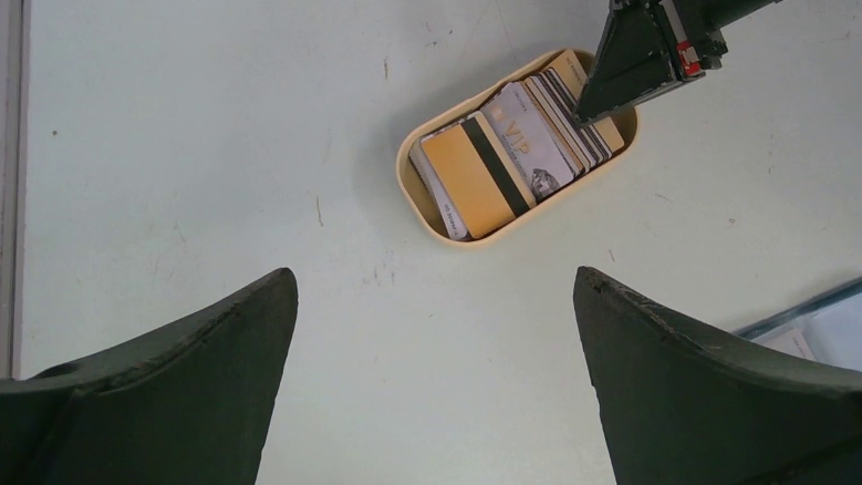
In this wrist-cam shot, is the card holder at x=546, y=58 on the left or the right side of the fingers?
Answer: Right
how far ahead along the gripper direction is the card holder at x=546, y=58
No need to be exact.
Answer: 26 cm
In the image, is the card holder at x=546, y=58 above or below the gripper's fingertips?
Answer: Above
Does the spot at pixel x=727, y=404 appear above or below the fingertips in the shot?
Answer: Below
